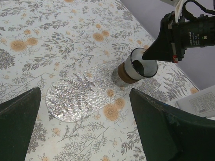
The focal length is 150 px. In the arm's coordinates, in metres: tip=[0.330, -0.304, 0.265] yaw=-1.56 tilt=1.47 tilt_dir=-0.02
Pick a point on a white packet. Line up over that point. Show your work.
White packet: pixel (199, 101)
Spot straight below the gripper: (50, 138)
Error right in the image ~ 0.401 m
Error up in the image ~ 0.111 m
Image right, in the arm's axes = (cos(yaw), sin(yaw)) = (cos(-1.56), sin(-1.56)) = (0.011, -1.000)
Image up, in the arm's axes = (-sin(yaw), cos(yaw)) = (1.000, 0.011)
Move = error right * image right + error up * image up = 0.401 * (0.011, -1.000) + 0.111 * (1.000, 0.011) = (0.115, -0.400) m
Goal = tip + move = (0.330, -0.304) + (0.115, -0.400) = (0.445, -0.704) m
Length of the move = sqrt(0.115**2 + (-0.400)**2) = 0.416 m
Lined up before the move (within 0.02 m)? 0.416 >= 0.02, so no
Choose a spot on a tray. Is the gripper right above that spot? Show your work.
Tray: pixel (71, 96)
Spot straight below the gripper: (50, 138)
Error right in the image ~ 0.038 m
Error up in the image ~ 0.106 m
Image right, in the arm's axes = (cos(yaw), sin(yaw)) = (cos(-1.56), sin(-1.56)) = (0.011, -1.000)
Image up, in the arm's axes = (-sin(yaw), cos(yaw)) = (1.000, 0.011)
Move = error right * image right + error up * image up = 0.038 * (0.011, -1.000) + 0.106 * (1.000, 0.011) = (0.106, -0.037) m
Goal = tip + move = (0.330, -0.304) + (0.106, -0.037) = (0.436, -0.341) m
Length of the move = sqrt(0.106**2 + (-0.037)**2) = 0.112 m
Lined up (within 0.02 m)? 0.112 >= 0.02, so no
